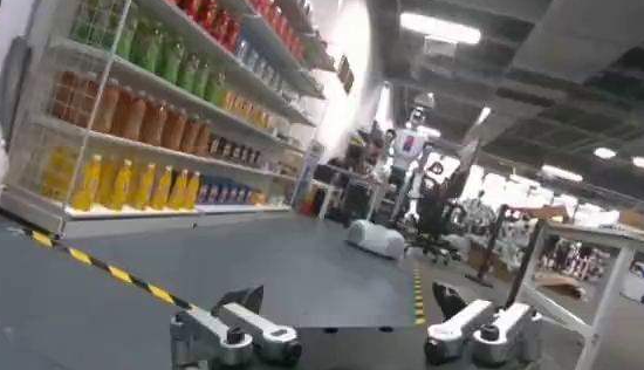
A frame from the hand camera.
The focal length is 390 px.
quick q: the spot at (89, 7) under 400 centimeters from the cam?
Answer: yes
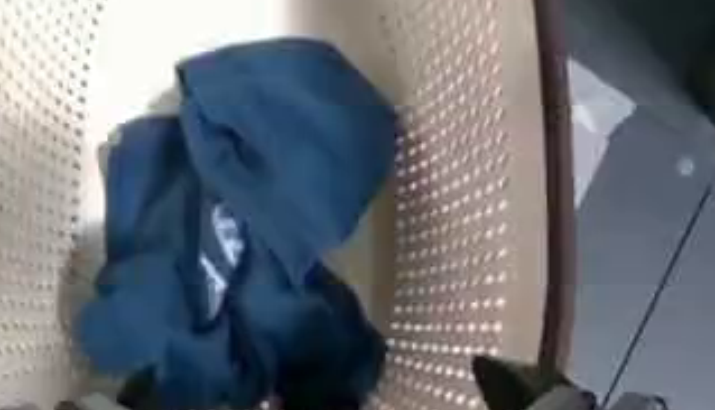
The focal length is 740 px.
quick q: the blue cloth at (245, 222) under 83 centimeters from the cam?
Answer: yes
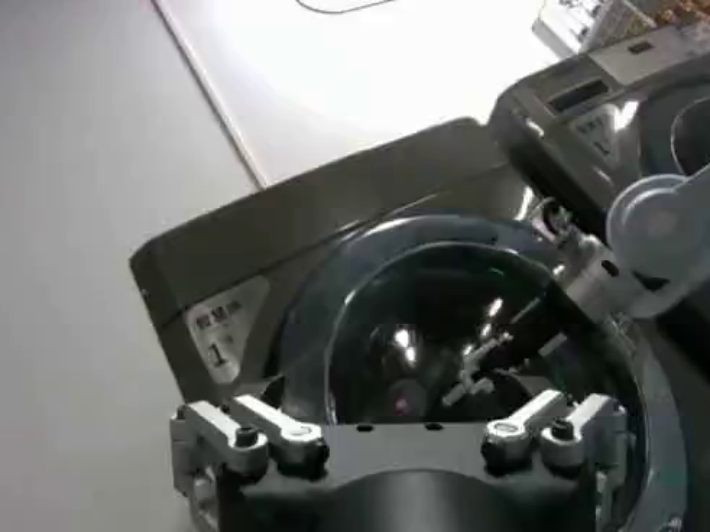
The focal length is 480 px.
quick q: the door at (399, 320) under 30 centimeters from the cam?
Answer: no
